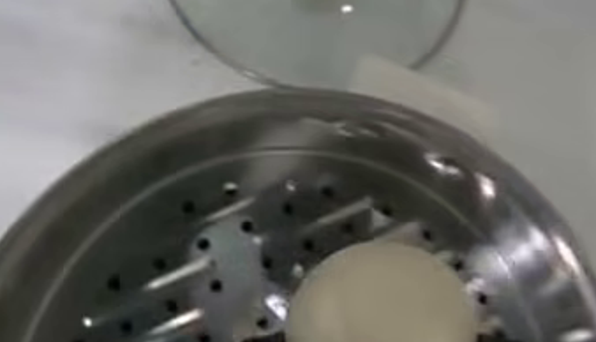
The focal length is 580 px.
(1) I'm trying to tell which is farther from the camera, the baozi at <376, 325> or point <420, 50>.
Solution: Point <420, 50> is further.
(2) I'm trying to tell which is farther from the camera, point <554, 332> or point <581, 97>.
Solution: Point <581, 97> is further.
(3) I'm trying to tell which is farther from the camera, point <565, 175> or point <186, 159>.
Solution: Point <565, 175> is further.
